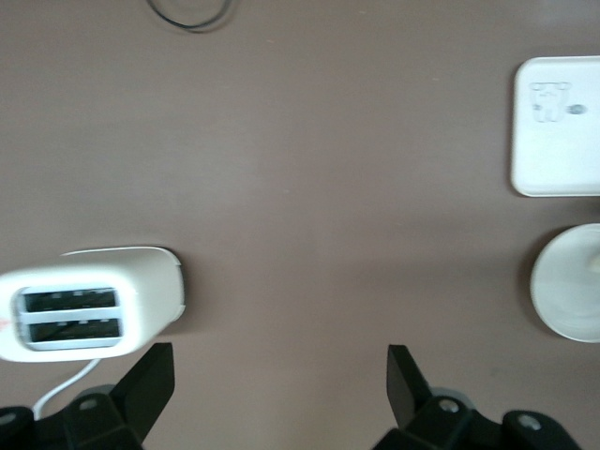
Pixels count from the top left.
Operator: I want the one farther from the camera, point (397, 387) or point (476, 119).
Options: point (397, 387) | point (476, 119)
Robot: point (476, 119)
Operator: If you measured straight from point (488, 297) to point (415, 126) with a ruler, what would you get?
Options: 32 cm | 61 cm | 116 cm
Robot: 32 cm
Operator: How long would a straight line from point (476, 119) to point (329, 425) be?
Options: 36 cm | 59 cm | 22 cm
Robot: 59 cm
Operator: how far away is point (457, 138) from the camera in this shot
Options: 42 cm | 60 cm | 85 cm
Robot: 60 cm
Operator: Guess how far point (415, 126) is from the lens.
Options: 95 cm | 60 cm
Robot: 60 cm
